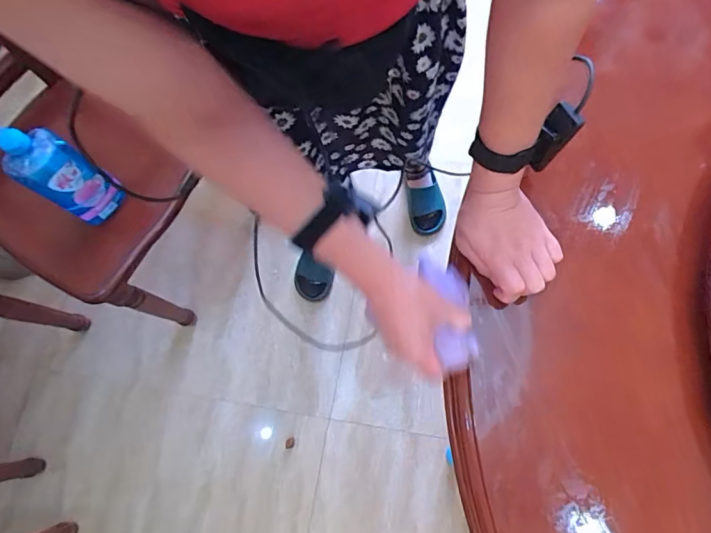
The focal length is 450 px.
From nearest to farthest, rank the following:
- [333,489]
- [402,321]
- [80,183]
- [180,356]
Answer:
[402,321], [80,183], [333,489], [180,356]

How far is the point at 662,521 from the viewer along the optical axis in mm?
420

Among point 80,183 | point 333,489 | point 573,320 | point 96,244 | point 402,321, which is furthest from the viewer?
point 333,489

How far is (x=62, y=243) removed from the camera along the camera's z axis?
3.268 ft

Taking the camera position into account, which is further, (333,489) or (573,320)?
(333,489)

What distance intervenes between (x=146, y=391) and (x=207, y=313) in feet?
0.820

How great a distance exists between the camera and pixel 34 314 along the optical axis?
3.867 feet

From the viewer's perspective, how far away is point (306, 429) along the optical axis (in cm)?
121.1

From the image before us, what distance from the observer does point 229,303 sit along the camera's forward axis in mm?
1337

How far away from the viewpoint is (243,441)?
4.015 feet

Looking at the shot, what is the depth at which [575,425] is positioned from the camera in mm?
453

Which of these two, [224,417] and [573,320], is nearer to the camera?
[573,320]

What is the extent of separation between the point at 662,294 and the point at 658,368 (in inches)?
3.35

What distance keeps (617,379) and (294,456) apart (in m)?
0.934

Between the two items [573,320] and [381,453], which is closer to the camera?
[573,320]

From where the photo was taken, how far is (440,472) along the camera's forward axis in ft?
3.754

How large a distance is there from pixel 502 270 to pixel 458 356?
0.098 meters

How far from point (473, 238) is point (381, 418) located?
0.864 meters

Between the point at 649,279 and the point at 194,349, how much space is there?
3.698 ft

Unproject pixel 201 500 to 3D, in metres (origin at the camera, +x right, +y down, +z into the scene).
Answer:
(-0.379, 0.585, 1.162)

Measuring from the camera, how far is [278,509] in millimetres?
1159

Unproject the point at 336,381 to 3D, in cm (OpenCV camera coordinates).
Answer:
(-4.7, 31.5, 124.5)

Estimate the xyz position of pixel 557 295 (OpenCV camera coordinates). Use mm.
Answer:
(228, 33, 491)
